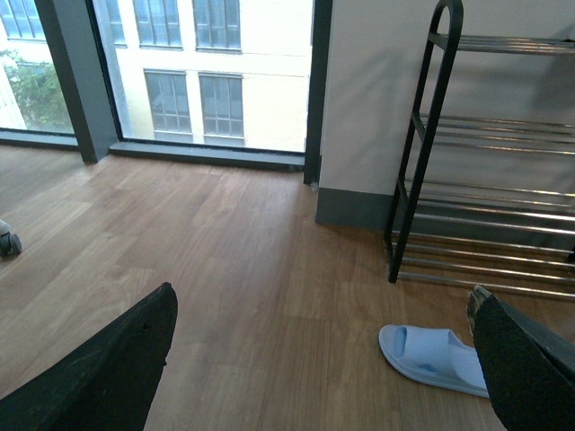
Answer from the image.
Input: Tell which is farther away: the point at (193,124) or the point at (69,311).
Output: point at (193,124)
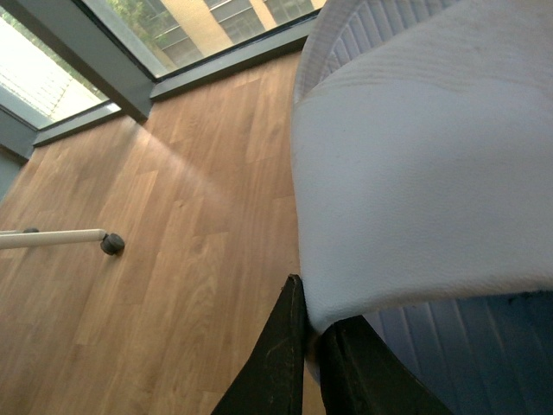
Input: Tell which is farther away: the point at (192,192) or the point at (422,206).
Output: point at (192,192)
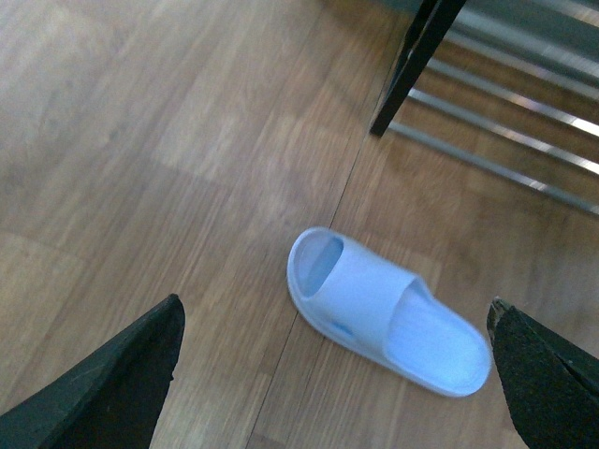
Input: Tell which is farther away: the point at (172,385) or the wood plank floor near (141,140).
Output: wood plank floor near (141,140)
